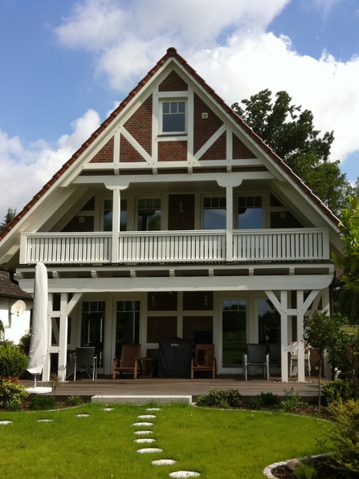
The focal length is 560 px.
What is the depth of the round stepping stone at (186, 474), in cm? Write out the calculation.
Opposite edges: (168, 474), (200, 474)
Actual size ≈ 33.7 cm
Apparent size = 200 − 168 = 32 px
Depth = focal length × actual size ÷ apparent size = 560 × 33.7 ÷ 32 = 589.8 cm
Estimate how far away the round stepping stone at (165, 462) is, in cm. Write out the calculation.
Opposite edges: (151, 462), (175, 461)
Actual size ≈ 28.5 cm
Apparent size = √((175 − 151)² + (462 − 461)²) = 24 px
Depth = focal length × actual size ÷ apparent size = 560 × 28.5 ÷ 24 = 665.0 cm
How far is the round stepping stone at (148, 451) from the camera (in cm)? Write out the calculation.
Opposite edges: (136, 451), (162, 449)
Actual size ≈ 32.6 cm
Apparent size = √((162 − 136)² + (451 − 449)²) = 26 px
Depth = focal length × actual size ÷ apparent size = 560 × 32.6 ÷ 26 = 702.2 cm
